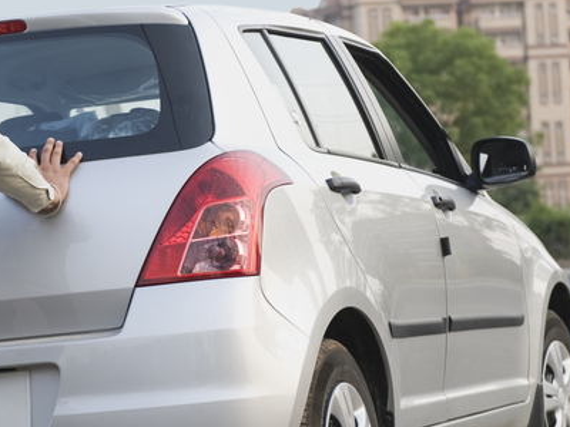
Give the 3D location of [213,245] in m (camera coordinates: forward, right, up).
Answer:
(3.86, -0.18, -0.08)

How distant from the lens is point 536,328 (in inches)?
234

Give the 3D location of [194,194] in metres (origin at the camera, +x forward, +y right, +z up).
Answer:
(3.91, -0.23, 0.05)

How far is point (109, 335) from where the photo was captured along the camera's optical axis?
3.82m

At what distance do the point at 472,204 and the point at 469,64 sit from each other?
70.8 metres

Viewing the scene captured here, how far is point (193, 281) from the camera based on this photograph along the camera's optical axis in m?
3.83

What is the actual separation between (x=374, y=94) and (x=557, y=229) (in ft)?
114

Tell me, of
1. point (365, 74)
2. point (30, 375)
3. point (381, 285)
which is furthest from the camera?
point (365, 74)

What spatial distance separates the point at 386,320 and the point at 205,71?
3.07 ft

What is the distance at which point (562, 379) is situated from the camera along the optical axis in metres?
6.28

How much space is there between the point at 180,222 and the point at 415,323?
1168 millimetres

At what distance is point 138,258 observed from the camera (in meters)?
3.86

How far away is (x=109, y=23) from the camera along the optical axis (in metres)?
4.30

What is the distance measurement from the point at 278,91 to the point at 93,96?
1.94 ft

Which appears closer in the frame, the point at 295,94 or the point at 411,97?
the point at 295,94

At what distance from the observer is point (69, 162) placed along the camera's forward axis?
4012mm

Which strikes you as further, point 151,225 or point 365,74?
point 365,74

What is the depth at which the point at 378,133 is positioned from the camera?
17.0 ft

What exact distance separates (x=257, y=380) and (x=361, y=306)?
633mm

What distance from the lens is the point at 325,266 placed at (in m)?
4.17

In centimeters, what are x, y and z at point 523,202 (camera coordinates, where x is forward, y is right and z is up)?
(4803, 736, 32)

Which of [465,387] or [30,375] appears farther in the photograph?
[465,387]

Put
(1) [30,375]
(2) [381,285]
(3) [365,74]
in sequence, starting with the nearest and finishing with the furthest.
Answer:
1. (1) [30,375]
2. (2) [381,285]
3. (3) [365,74]
